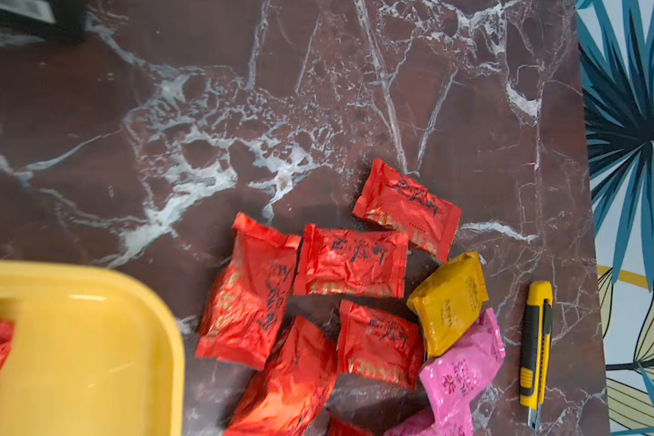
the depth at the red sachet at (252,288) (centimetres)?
25.9
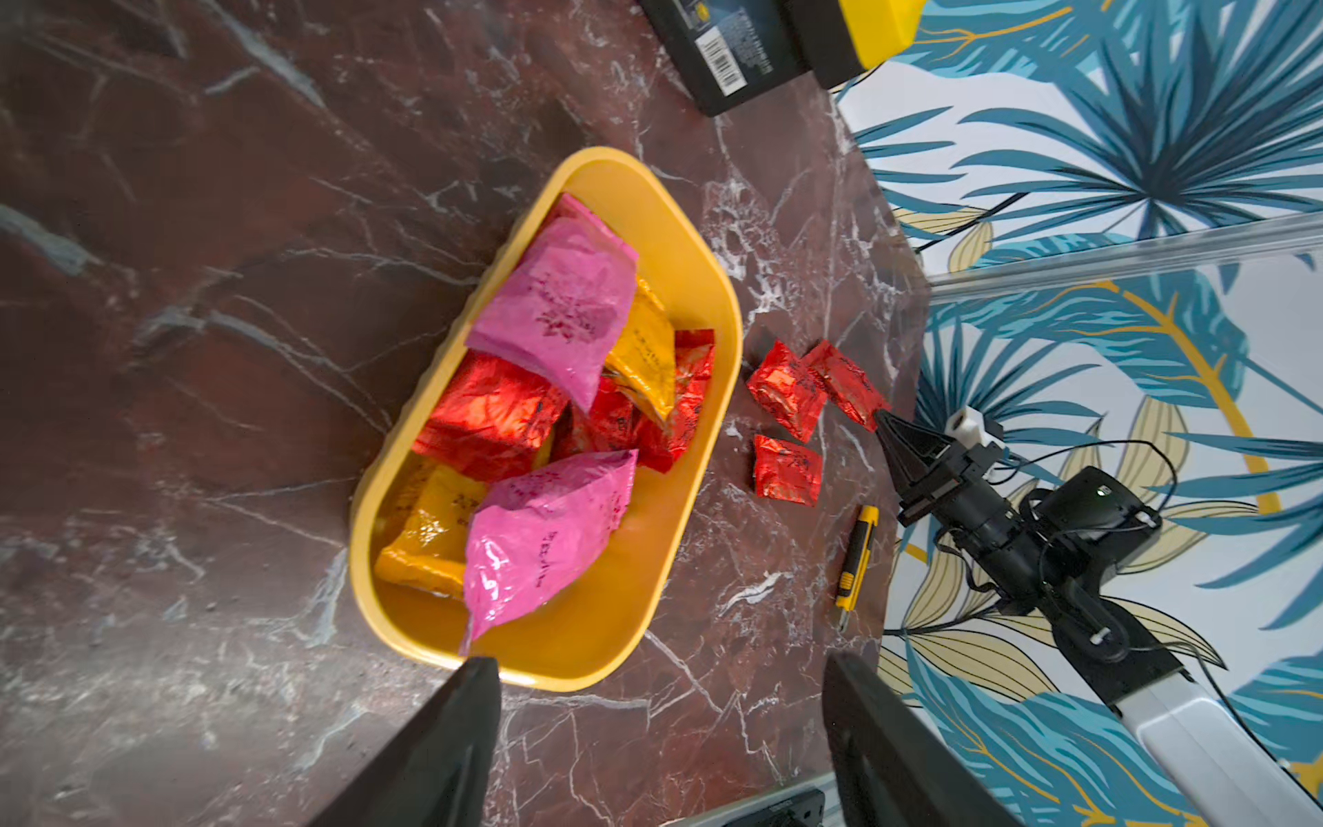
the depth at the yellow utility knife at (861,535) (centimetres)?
59.9
